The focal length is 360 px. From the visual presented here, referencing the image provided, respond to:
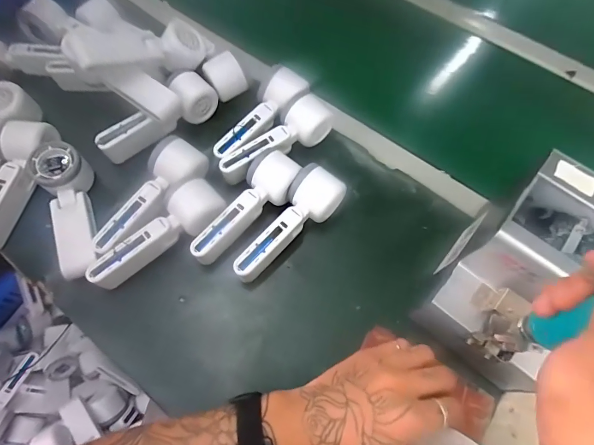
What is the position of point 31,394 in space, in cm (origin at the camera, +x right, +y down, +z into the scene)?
(-50.7, 32.8, 68.1)

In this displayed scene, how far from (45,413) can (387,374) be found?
0.726m

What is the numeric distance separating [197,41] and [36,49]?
0.735 feet

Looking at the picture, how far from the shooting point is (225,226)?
411mm

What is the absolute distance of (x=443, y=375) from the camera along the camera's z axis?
0.993 ft

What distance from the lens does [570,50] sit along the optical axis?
980 mm

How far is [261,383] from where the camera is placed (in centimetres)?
38.4

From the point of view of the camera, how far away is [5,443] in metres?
0.640

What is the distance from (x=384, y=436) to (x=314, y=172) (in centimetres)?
27.3

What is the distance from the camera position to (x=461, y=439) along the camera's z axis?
1.031 ft

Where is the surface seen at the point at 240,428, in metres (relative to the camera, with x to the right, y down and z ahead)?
(-0.047, 0.168, 0.294)

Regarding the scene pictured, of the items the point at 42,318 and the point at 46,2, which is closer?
the point at 46,2

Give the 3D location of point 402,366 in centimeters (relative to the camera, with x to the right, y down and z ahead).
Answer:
(8.9, 12.1, 30.5)

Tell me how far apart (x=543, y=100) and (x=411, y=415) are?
78.3 cm

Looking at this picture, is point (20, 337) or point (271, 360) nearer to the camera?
point (271, 360)

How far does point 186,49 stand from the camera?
47.4 cm

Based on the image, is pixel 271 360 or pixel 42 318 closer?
pixel 271 360

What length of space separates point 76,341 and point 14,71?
0.489m

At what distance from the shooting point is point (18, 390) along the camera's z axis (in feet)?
2.173

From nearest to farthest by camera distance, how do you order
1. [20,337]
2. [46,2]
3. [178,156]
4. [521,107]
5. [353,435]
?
[353,435] < [178,156] < [46,2] < [20,337] < [521,107]

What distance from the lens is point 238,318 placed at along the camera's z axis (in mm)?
401

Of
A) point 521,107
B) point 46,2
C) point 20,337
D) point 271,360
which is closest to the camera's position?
point 271,360

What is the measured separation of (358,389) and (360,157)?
0.303 metres
